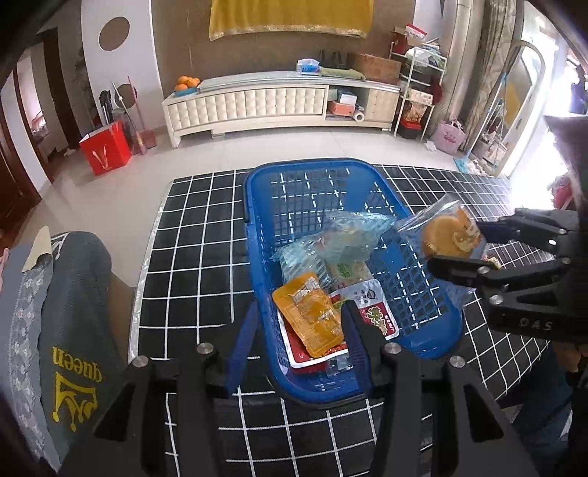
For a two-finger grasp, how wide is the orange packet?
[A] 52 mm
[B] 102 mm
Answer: A
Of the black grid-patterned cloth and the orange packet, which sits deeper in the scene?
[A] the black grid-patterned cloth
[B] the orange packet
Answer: A
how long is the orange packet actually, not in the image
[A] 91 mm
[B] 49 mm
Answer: A
